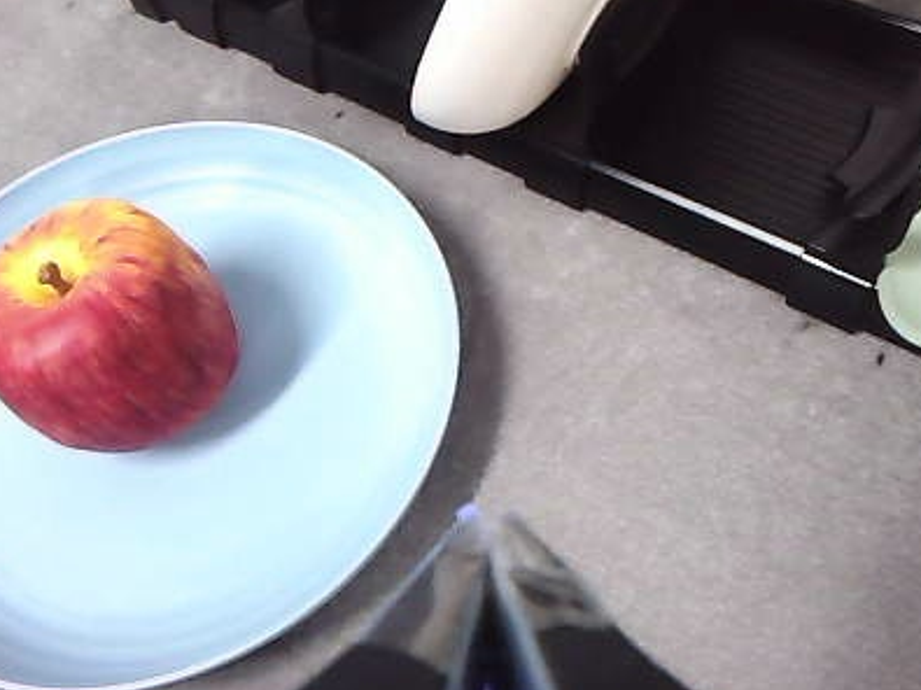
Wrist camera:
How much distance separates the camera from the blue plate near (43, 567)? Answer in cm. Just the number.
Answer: 32.2
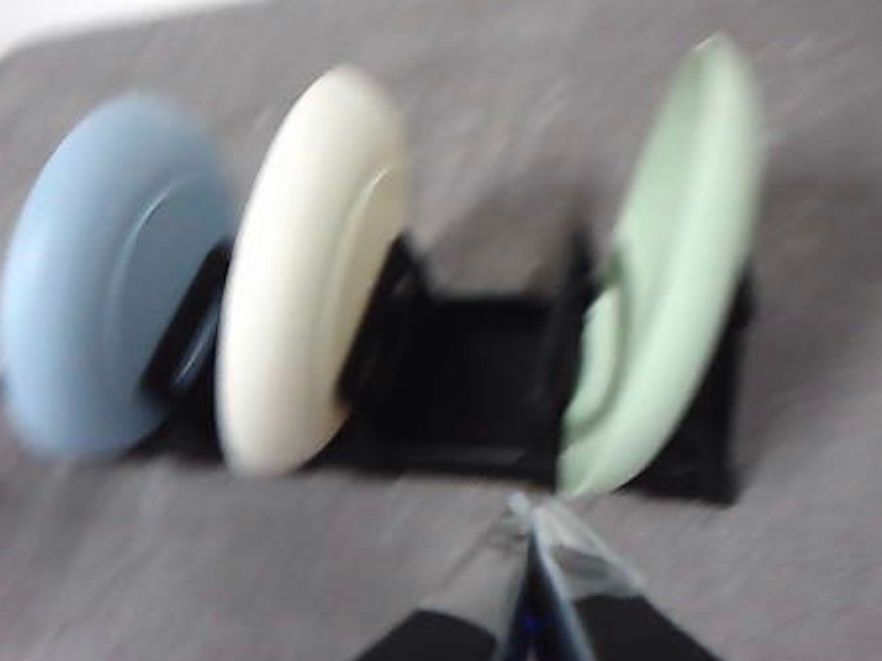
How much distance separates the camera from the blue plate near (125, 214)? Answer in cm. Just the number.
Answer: 42.3
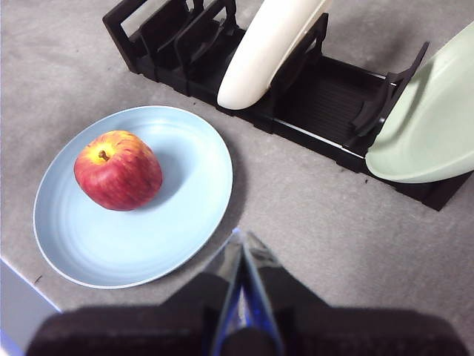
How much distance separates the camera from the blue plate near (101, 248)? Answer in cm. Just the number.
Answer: 32.2
